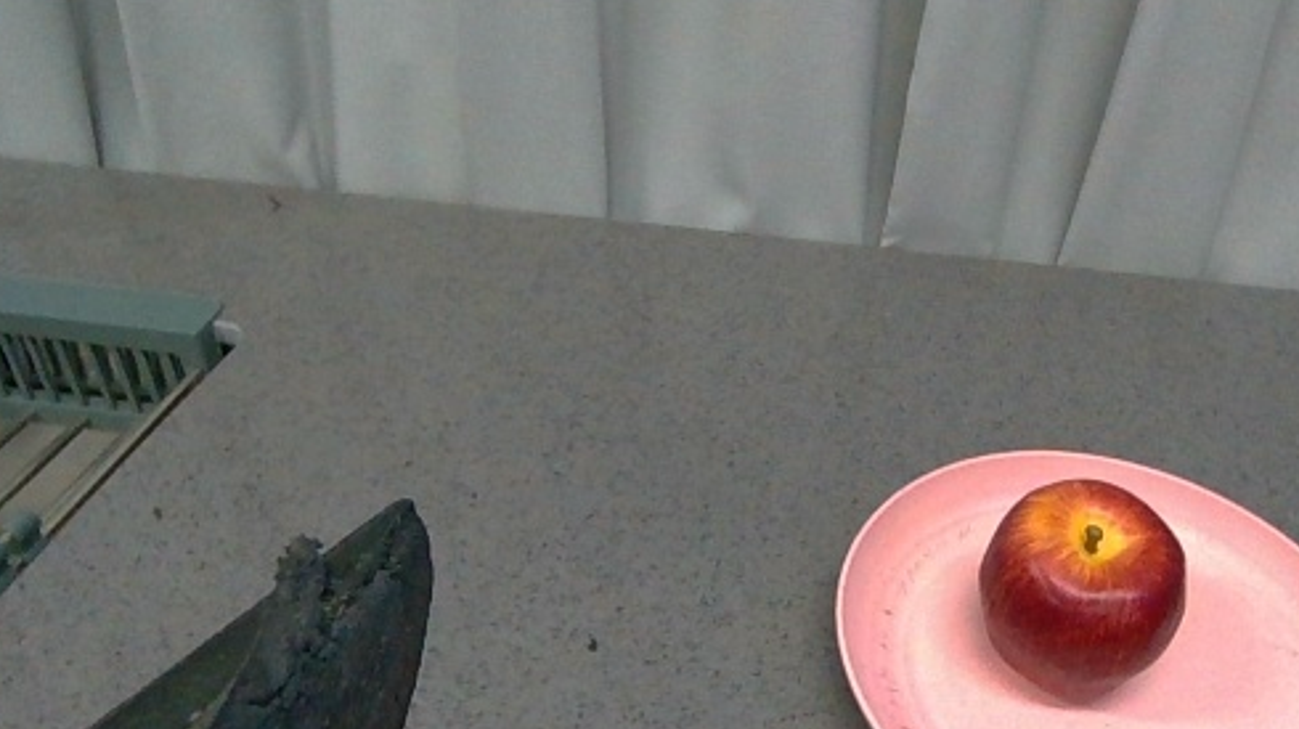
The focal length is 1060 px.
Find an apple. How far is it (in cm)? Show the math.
Position in the image: (1080, 571)
Edge pixels: (1025, 677), (1136, 500)
Apparent size = √((1136 - 1025)² + (677 - 500)²) = 209 px
Real size ≈ 8.2 cm
Depth = focal length × real size / apparent size = 1060 × 8.2 / 209 = 41.6 cm
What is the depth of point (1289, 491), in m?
0.556
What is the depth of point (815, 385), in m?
0.612
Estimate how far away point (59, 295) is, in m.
0.650
